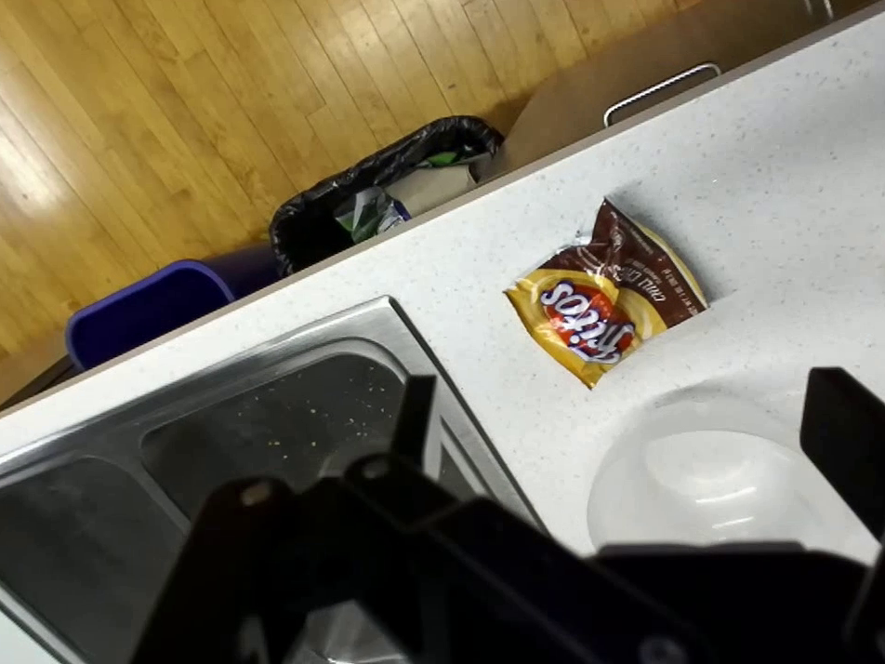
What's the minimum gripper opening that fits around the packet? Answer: 12.2 centimeters
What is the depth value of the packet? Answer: 51.9 centimeters
